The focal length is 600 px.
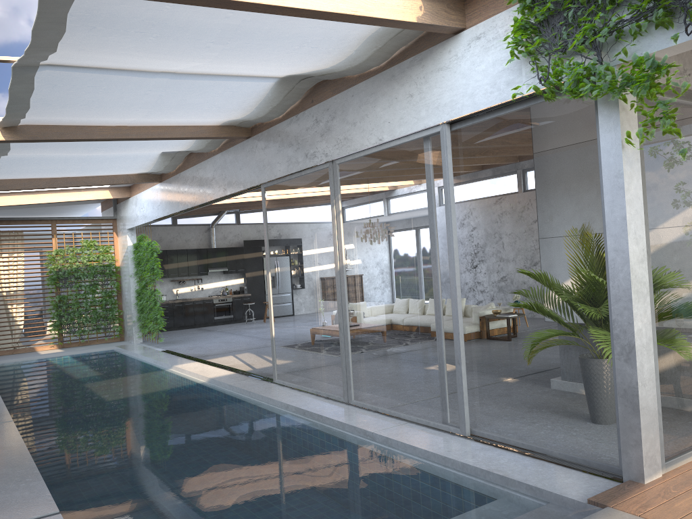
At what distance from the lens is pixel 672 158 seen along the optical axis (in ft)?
14.2

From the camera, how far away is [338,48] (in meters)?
5.40

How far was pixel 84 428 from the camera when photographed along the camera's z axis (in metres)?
6.61

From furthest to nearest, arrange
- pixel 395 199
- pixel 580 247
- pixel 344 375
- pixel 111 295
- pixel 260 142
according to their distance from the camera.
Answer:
pixel 111 295 → pixel 260 142 → pixel 344 375 → pixel 395 199 → pixel 580 247

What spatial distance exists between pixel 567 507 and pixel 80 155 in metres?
8.65

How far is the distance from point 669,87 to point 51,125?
21.2ft

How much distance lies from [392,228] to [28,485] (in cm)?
378

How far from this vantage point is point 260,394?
7546 mm

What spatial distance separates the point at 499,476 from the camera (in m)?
4.27

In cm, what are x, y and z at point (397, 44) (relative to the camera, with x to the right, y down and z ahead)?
(47, -198, 553)

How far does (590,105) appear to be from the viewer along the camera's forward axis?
4140 mm

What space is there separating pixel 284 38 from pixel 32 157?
19.8 ft

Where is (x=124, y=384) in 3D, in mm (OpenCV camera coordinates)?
(-3411, 1921, 9236)

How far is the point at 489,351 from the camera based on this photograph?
5.03m

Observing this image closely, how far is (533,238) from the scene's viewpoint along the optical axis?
181 inches

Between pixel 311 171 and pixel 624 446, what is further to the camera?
pixel 311 171

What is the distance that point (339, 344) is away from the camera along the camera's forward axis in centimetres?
681

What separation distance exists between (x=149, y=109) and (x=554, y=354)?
16.2ft

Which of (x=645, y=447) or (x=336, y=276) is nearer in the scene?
(x=645, y=447)

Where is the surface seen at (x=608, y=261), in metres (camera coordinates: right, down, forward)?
(1.75, 0.02, 3.99)

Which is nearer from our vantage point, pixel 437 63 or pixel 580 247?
pixel 580 247

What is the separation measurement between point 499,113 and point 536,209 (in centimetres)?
86

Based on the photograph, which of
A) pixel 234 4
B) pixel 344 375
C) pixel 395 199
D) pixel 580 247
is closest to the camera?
pixel 234 4
